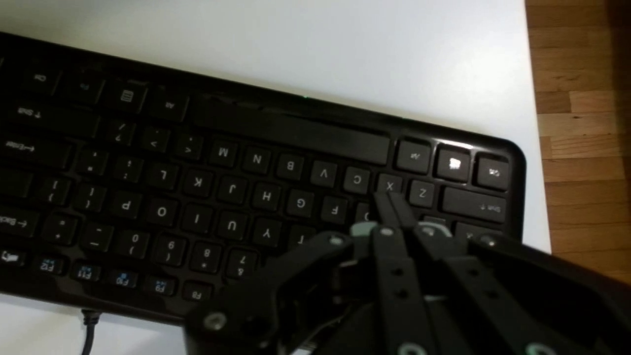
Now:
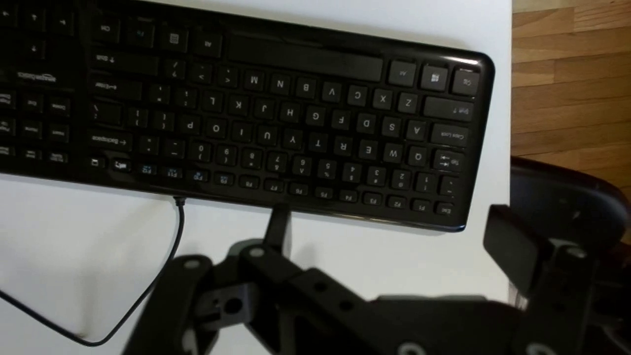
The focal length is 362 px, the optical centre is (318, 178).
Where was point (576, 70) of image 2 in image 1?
[561, 195]
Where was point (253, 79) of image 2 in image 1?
[222, 151]
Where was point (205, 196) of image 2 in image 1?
[130, 311]
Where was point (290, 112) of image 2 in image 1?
[266, 196]
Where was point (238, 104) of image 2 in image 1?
[198, 182]
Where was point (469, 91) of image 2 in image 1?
[498, 184]
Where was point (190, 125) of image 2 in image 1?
[126, 205]
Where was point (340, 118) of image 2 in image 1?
[334, 207]
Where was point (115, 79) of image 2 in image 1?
[34, 138]
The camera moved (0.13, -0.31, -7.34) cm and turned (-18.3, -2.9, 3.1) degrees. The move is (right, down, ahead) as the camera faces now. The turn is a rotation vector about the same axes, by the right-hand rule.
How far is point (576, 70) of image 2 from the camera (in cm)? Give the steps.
Match in image 1: (561, 195)
Lens distortion: small
With the camera's turn undone = (561, 195) rotated by (18.3, 2.9, -3.1) degrees = (598, 60)
Disparity in x = 598 - 576 = 22 px
Pixels from centre = 598 - 318 = 280 px
Depth = (focal length * move right - pixels from centre * move ahead) / disparity = (362 * 0.13 - 280 * (-7.34)) / 22 = (47.06 - (-2055.2)) / 22 = 2102.26 / 22 = 95.6 cm
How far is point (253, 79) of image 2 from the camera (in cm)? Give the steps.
Match in image 1: (222, 151)
Lens distortion: small
With the camera's turn undone = (222, 151) rotated by (18.3, 2.9, -3.1) degrees = (230, 34)
Disparity in y = 34 - 79 = -45 px
Pixels from centre = 34 - 178 = -144 px
Depth = (focal length * move down - pixels from centre * move ahead) / disparity = (362 * (-0.31) - (-144) * (-7.34)) / (-45) = (-112.22 - 1056.96) / (-45) = -1169.18 / (-45) = 26.0 cm
